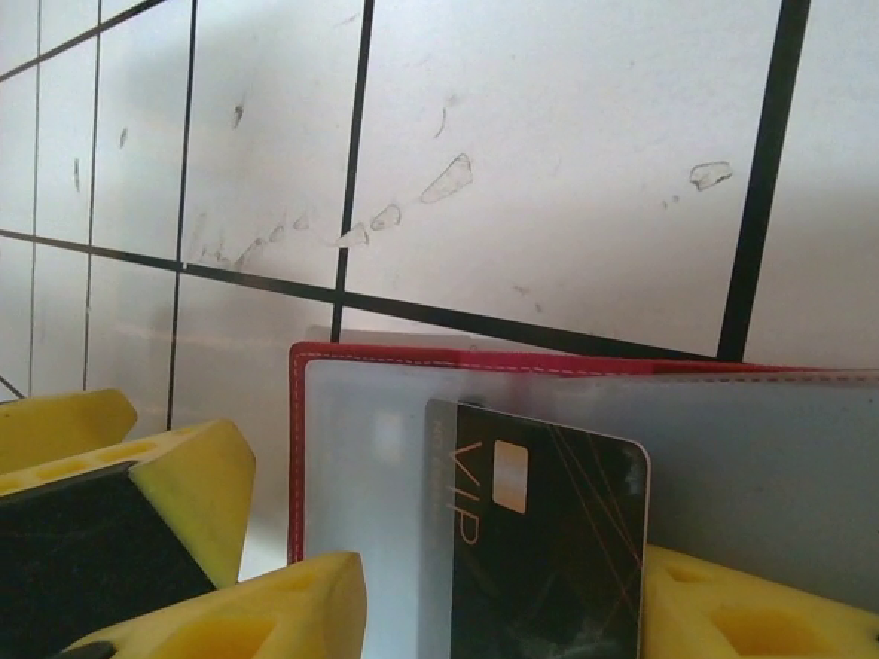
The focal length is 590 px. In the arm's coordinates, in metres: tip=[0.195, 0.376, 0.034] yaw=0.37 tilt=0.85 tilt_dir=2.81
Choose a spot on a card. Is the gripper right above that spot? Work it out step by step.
Card: pixel (543, 499)
Going straight down, the gripper lands at: (529, 563)
Offset right in the image ≈ 0.003 m
Offset up in the image ≈ 0.012 m
Image right, in the arm's axes = (cos(yaw), sin(yaw)) = (cos(0.37), sin(0.37)) = (0.932, 0.362)
Image up, in the arm's axes = (-sin(yaw), cos(yaw)) = (-0.362, 0.932)
Move = offset right · image right + offset up · image up = 0.003 · (0.932, 0.362) + 0.012 · (-0.362, 0.932) = (-0.002, 0.012) m
Target = tip + move = (0.195, 0.376) + (-0.002, 0.012) = (0.193, 0.388) m
Length of the move = √((-0.002)² + 0.012²) = 0.012 m
Lined up (within 0.02 m)? 0.012 < 0.02, so yes
